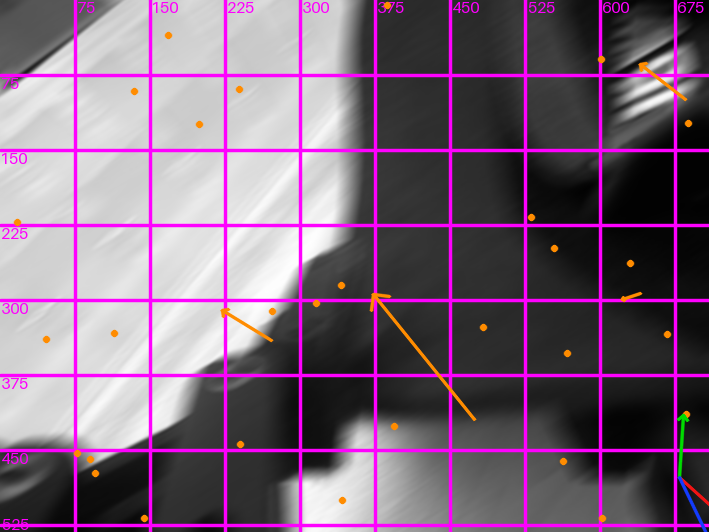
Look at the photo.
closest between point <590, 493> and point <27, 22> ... Point <590, 493>
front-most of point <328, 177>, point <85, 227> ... Point <85, 227>
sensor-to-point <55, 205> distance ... 24.4 centimetres
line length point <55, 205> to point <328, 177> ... 12.6 centimetres
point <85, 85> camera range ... 23.5 centimetres
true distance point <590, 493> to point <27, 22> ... 174.6 centimetres
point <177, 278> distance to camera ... 23.1 centimetres
